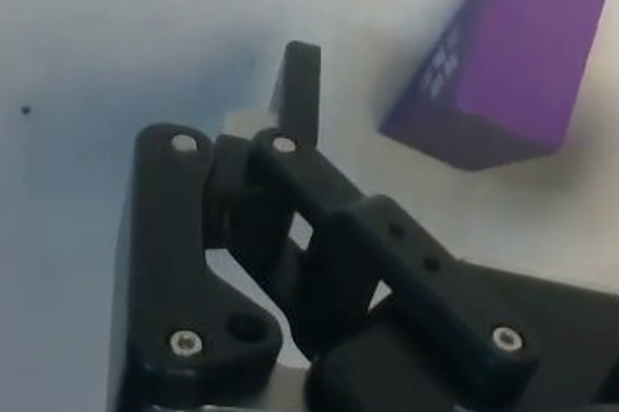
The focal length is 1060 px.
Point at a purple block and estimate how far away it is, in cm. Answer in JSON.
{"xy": [490, 100], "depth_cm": 23.6}
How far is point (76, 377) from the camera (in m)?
0.33
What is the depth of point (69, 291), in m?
0.31
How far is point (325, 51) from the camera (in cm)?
25.9
